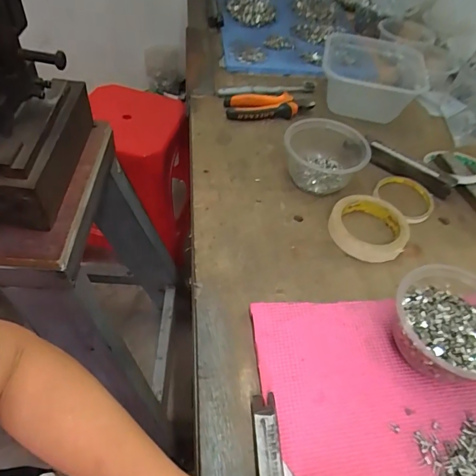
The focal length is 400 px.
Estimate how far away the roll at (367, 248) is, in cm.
51.5
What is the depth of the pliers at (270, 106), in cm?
67.9
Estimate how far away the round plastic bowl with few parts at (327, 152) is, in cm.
57.0
